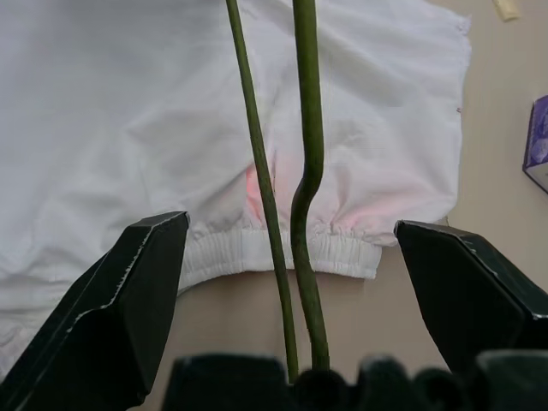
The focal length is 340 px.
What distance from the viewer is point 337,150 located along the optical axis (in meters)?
0.263

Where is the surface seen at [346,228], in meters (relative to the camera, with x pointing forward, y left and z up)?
(0.235, -0.053, -0.017)

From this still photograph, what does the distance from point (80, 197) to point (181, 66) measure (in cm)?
10.9

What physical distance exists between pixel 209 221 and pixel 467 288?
15.2cm

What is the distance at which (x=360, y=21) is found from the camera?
1.012 feet

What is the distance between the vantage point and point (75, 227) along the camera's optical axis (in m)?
0.176

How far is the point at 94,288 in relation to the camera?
59 mm

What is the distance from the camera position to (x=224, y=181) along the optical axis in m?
0.209

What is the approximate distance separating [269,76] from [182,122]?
7.9 cm

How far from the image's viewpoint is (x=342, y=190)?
24.8cm

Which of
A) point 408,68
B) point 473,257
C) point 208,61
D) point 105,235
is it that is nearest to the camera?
point 473,257

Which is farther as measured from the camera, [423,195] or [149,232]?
[423,195]

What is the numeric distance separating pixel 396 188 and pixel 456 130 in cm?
9.1

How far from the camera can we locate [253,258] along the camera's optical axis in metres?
0.202

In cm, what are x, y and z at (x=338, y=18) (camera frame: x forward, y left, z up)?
(29.7, -6.0, 16.5)

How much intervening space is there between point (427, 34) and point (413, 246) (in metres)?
0.332

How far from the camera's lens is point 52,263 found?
0.548ft

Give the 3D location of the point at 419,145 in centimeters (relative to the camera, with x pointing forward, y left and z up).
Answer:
(28.1, -12.4, 4.9)

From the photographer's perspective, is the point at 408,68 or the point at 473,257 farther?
the point at 408,68

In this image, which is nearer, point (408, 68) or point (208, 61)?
point (208, 61)

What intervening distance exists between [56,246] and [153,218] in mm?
112

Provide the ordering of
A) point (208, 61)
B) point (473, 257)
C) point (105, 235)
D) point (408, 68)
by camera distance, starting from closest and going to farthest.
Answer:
point (473, 257), point (105, 235), point (208, 61), point (408, 68)

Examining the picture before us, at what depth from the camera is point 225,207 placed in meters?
0.204
